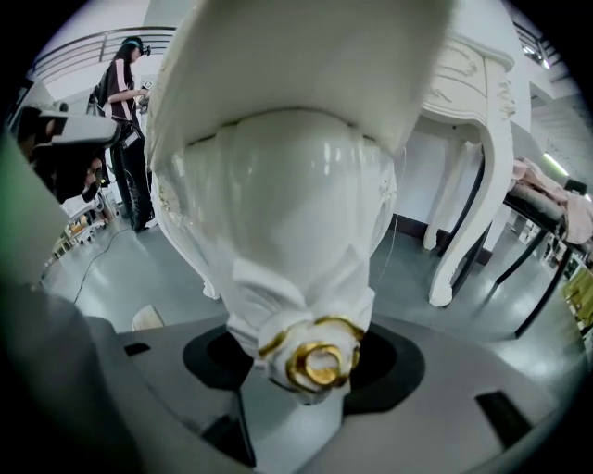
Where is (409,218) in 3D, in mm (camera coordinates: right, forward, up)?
(606, 652, 109)

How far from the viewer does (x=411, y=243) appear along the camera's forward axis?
606 millimetres

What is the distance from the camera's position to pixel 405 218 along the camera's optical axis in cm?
66.4

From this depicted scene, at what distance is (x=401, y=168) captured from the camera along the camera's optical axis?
56.0 cm

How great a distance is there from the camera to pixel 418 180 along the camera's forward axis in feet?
1.79

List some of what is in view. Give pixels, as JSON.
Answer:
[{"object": "gold rose ornament", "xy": [315, 362]}]

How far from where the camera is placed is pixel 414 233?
0.66 m

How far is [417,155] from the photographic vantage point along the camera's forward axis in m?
0.50

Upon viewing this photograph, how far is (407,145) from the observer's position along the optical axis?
0.51m

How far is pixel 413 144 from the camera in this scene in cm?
48.5
